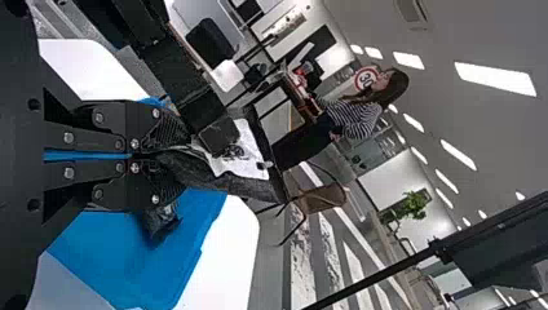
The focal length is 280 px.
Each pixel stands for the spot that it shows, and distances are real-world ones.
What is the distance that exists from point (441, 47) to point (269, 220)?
3199 millimetres

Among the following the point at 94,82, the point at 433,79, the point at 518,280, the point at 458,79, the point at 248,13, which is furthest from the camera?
the point at 248,13

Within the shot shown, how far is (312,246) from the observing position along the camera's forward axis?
328.1cm

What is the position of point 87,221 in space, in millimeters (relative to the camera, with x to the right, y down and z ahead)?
(-252, 90, 367)

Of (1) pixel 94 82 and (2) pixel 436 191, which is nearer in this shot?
(1) pixel 94 82

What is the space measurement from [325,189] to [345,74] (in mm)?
4861

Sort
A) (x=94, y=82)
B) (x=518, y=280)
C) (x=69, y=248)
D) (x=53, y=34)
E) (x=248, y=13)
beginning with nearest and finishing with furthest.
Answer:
(x=69, y=248) < (x=94, y=82) < (x=518, y=280) < (x=53, y=34) < (x=248, y=13)

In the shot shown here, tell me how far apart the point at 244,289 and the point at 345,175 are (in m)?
6.274

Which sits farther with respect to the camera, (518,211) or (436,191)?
(436,191)

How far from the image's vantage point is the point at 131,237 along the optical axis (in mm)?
411

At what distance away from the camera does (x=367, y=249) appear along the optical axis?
19.565 ft

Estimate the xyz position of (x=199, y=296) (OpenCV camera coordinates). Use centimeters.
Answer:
(-13.0, 23.7, 46.2)

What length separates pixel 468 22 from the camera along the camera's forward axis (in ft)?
9.750

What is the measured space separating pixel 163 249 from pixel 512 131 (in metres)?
4.246

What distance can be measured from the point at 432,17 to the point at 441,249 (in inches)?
124.00

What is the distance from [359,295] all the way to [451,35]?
3.463 meters

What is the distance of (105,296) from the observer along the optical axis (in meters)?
0.326

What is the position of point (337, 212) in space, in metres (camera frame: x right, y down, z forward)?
(1.212, 1.183, 5.656)

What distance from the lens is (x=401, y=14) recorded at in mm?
4135

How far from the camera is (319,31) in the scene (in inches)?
243.19

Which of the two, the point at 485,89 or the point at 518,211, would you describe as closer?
the point at 518,211

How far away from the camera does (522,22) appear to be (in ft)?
7.869

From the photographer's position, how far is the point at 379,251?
20.660ft
